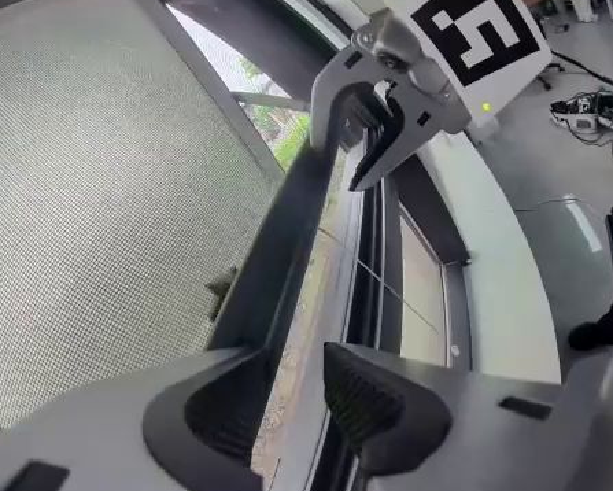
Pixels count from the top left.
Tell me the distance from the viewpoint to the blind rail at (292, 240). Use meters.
0.130
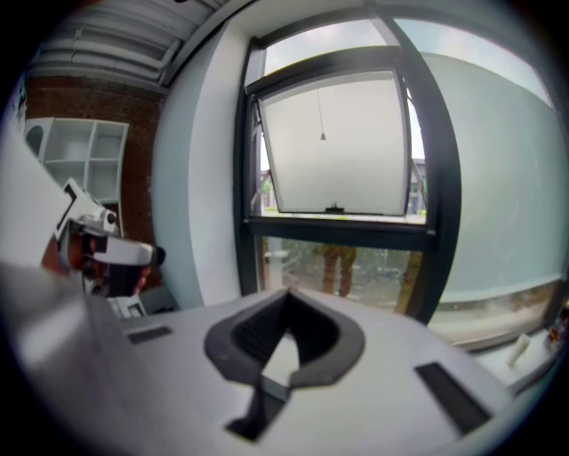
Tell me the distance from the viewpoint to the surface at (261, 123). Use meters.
0.722
